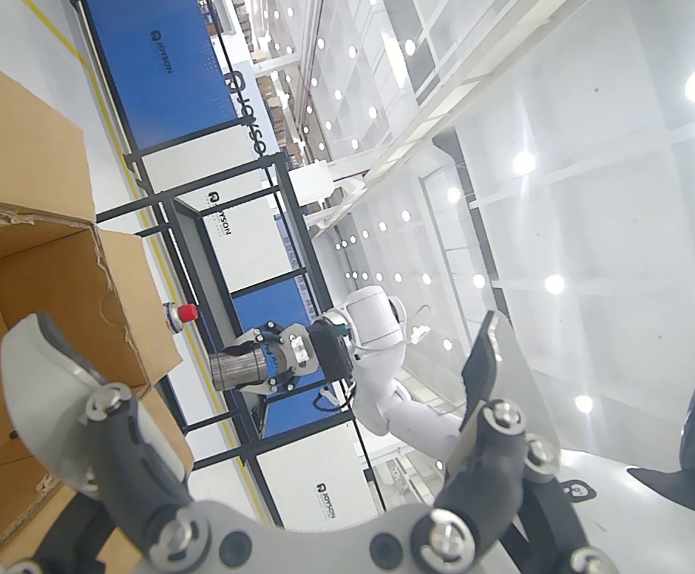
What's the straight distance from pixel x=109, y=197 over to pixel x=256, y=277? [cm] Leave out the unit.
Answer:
132
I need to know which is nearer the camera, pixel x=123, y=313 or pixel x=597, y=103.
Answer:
pixel x=123, y=313
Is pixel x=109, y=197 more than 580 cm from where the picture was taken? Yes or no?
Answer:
no
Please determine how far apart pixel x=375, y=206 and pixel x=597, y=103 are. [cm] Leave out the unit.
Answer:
356
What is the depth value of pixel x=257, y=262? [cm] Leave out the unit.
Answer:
318
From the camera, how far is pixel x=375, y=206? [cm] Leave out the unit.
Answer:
651
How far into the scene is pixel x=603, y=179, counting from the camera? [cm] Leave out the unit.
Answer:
366
